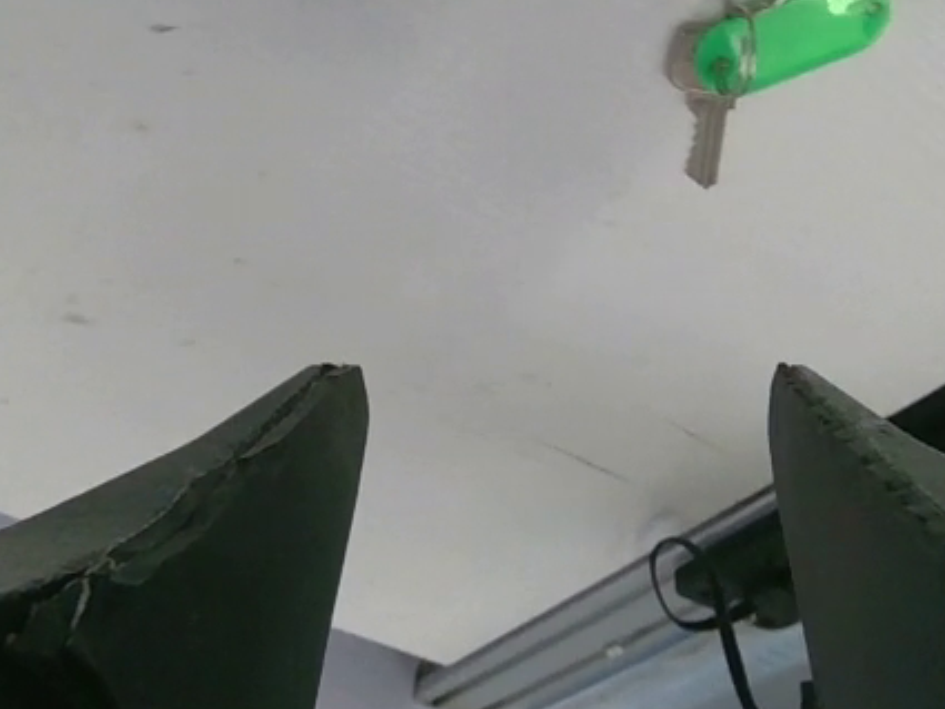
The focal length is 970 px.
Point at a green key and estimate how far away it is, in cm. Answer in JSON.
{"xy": [826, 25], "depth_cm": 23.6}
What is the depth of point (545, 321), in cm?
32.6
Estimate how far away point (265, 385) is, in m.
0.361
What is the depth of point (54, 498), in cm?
43.0
